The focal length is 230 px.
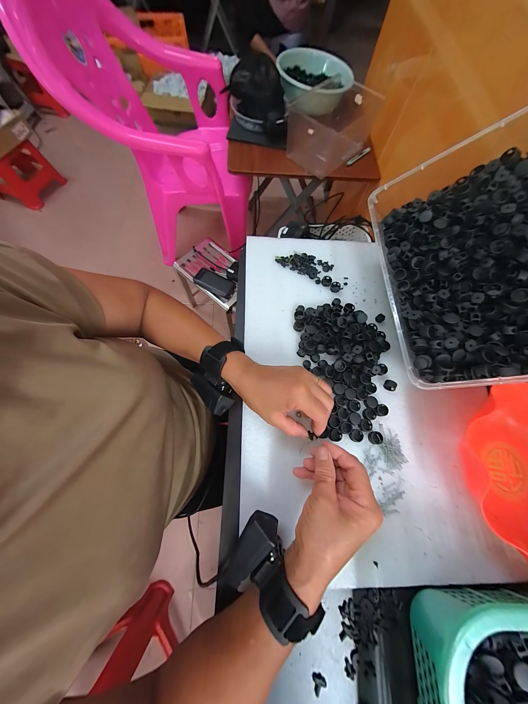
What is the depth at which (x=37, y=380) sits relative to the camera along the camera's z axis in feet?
0.55

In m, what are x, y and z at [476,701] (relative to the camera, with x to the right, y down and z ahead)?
(0.180, 0.296, 0.191)

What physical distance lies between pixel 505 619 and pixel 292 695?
8.97 inches

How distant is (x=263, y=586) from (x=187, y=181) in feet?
3.78

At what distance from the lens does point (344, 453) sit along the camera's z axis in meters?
0.25

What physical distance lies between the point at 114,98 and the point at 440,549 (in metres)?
1.51

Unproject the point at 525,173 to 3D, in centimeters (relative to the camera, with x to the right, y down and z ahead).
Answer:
(32.2, -22.1, 27.8)

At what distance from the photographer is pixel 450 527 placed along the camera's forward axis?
0.29m

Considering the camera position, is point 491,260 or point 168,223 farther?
point 168,223

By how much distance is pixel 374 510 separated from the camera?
0.21 meters

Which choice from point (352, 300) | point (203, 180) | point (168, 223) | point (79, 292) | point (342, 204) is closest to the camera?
point (79, 292)

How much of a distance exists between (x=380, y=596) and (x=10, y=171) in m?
2.35

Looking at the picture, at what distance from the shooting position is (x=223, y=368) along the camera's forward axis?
0.28 meters

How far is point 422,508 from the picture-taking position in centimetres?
29.2

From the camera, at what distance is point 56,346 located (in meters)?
0.18

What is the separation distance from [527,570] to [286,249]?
55.4 cm

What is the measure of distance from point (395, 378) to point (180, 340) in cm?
32.2

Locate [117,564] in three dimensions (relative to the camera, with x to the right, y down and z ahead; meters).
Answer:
(-0.121, 0.176, 0.187)

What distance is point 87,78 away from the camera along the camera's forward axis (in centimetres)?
77.3

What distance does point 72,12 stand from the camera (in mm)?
716

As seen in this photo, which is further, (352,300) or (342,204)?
(342,204)

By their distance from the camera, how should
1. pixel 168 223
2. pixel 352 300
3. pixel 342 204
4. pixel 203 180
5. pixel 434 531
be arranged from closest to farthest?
pixel 434 531 → pixel 352 300 → pixel 203 180 → pixel 168 223 → pixel 342 204
